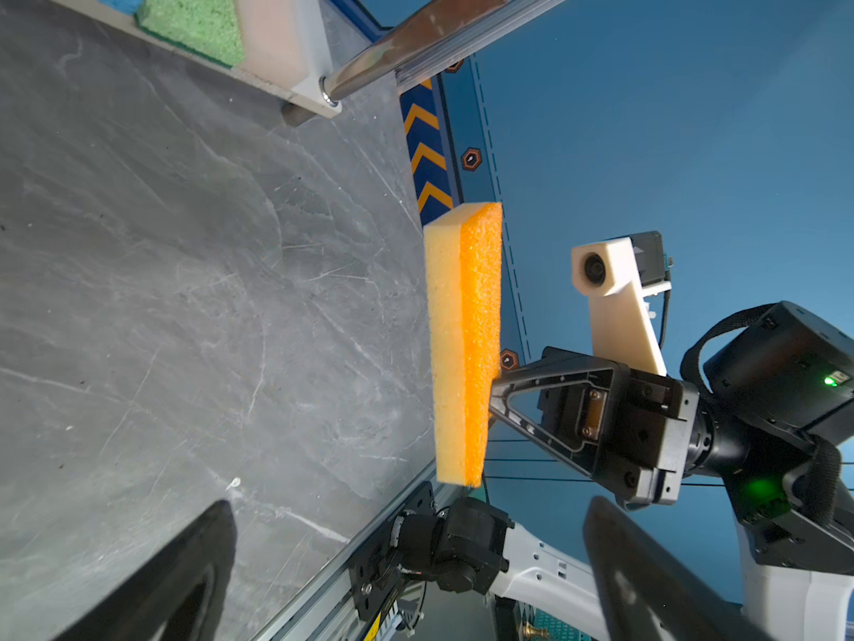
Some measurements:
Would the green sponge at (x=198, y=25) need a longer hook than the yellow smooth sponge at (x=465, y=232) to pull it in to the camera? -> Yes.
If they were matching objects, which would take up more pixels in this wrist-camera shot, the green sponge at (x=198, y=25) or the yellow smooth sponge at (x=465, y=232)? -> The yellow smooth sponge.
Trimming the image from the top edge downward, which of the yellow smooth sponge at (x=465, y=232) or the green sponge at (x=198, y=25) stays visible longer? -> The yellow smooth sponge.
If the green sponge at (x=198, y=25) gets towed away from the middle of the image, which side goes last, right or left? -> Right.
If you convert top-origin pixel y to y-up coordinates using y' = height - y, which has the smaller y', the yellow smooth sponge at (x=465, y=232) or the green sponge at (x=198, y=25)? -> The yellow smooth sponge.
